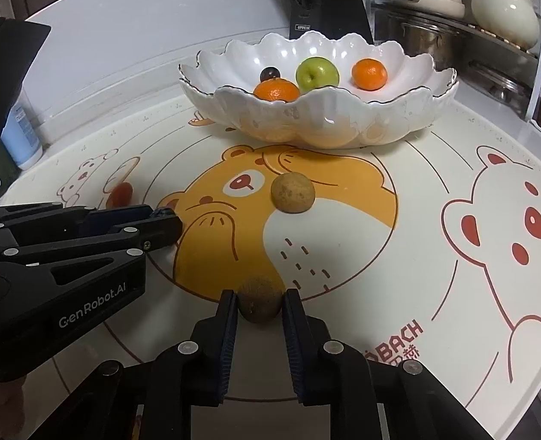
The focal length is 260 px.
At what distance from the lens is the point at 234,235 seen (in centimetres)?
16.4

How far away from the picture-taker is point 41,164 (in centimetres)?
29.5

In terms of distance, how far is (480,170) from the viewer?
0.192m

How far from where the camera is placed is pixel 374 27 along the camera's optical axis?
0.459 metres

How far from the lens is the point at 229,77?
0.296 meters

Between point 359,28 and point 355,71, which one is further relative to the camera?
point 359,28

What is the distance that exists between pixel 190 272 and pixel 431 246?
0.492 feet

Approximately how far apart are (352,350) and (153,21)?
1.681ft

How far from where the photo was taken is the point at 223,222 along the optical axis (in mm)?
173

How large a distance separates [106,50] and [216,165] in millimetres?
353

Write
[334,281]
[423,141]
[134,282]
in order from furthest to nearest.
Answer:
1. [423,141]
2. [334,281]
3. [134,282]

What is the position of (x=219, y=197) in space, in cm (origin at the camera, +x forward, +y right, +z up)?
(19.0, -3.7, 1.6)

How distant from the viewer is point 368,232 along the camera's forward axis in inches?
6.18

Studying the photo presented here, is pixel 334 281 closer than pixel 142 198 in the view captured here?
Yes

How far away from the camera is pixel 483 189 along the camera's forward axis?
17.5 cm

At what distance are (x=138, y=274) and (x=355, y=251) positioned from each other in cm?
11.6

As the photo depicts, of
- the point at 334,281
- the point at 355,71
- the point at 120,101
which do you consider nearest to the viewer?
the point at 334,281

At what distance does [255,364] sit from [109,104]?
0.468 m

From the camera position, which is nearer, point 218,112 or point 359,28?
point 218,112

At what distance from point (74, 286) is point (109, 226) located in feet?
0.267

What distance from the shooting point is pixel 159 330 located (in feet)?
0.407

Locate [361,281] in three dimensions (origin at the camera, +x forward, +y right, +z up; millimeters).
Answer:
(135, 50, -33)

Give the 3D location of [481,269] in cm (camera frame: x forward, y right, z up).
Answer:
(12.8, 13.6, -3.0)
